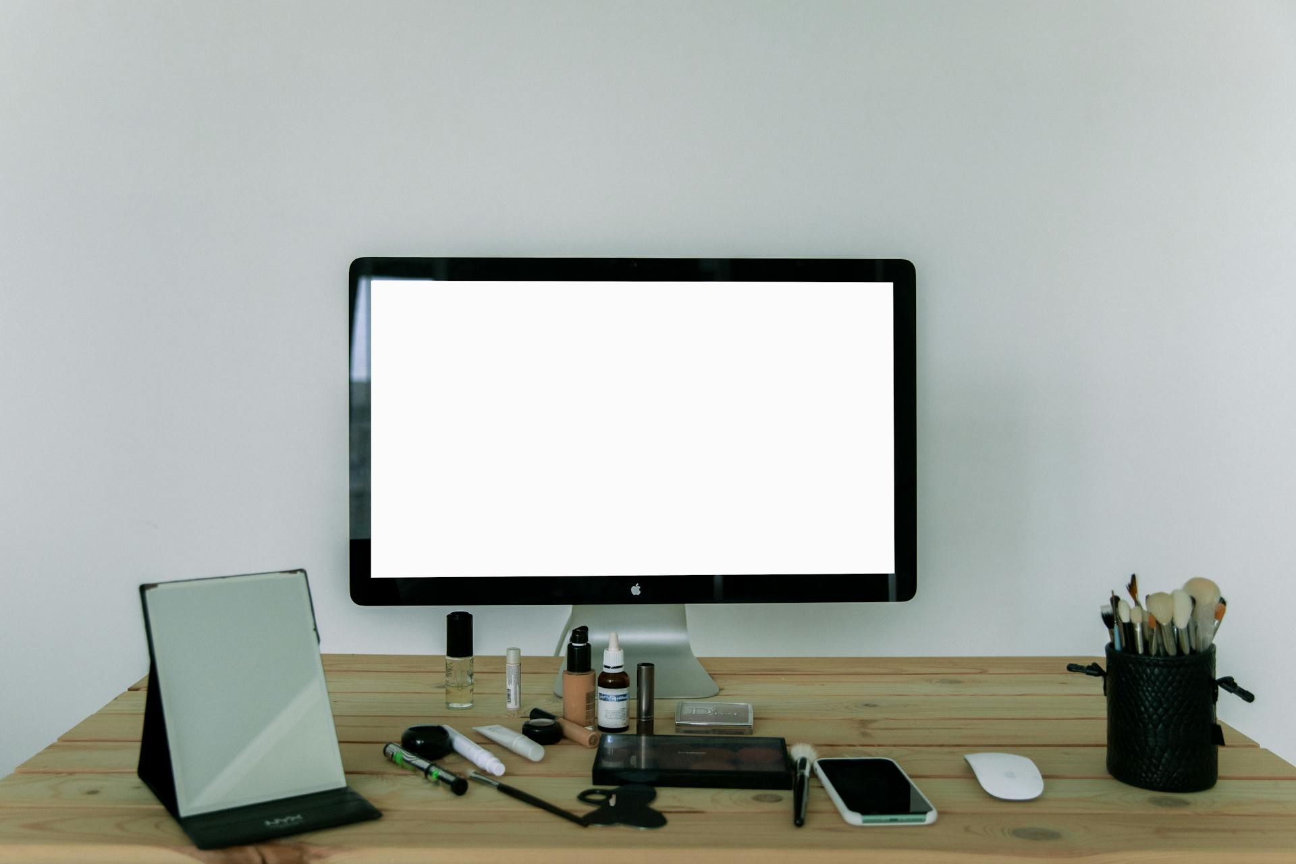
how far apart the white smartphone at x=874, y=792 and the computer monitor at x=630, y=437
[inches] roughly 17.8 inches
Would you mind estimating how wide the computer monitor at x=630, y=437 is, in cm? roughly 59.3 centimeters
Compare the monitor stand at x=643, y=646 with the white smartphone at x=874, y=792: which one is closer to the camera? the white smartphone
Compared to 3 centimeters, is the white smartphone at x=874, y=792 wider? yes
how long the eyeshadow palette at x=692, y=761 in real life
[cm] roughly 16.9 centimeters
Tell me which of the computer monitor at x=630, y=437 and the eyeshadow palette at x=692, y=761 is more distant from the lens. the computer monitor
